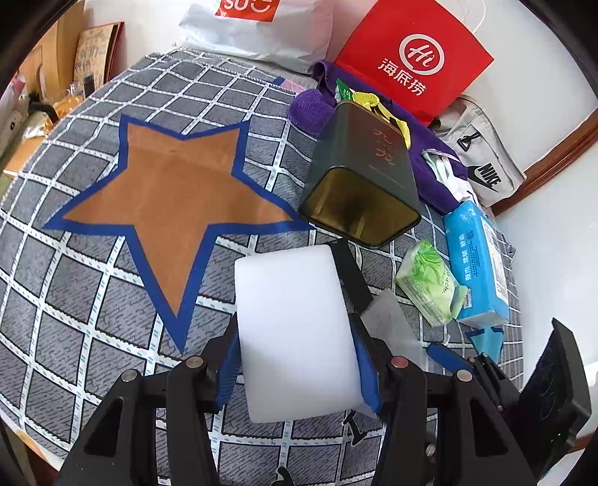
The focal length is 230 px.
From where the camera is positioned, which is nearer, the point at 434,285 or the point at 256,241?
the point at 256,241

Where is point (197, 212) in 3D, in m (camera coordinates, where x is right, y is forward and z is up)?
(-0.065, 0.142, 0.031)

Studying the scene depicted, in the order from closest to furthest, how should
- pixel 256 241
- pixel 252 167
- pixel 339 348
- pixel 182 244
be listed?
pixel 339 348 < pixel 182 244 < pixel 256 241 < pixel 252 167

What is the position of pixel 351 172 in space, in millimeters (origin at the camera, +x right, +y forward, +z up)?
(34, 130, 53)

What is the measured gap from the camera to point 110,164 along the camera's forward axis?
12.2cm

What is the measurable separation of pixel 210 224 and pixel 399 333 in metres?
0.172

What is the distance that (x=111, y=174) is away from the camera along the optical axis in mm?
121

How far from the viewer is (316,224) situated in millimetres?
180

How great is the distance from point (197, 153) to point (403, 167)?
166mm

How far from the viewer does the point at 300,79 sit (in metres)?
0.285

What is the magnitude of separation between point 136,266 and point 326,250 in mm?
111

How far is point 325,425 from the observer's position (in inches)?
4.84

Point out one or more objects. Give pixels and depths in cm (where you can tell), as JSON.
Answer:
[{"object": "checked bedspread", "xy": [93, 299]}, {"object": "dark green tin", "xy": [362, 187], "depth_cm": 13.8}, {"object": "white sponge block", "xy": [295, 332], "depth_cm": 9.8}, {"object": "purple towel", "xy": [422, 177], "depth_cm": 24.0}, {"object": "red paper bag", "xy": [415, 55]}]

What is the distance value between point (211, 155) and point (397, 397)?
0.632 feet

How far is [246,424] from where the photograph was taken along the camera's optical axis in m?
0.107

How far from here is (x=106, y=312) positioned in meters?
0.096

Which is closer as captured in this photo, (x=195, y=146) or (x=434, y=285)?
(x=195, y=146)

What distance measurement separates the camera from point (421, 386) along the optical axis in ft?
0.199
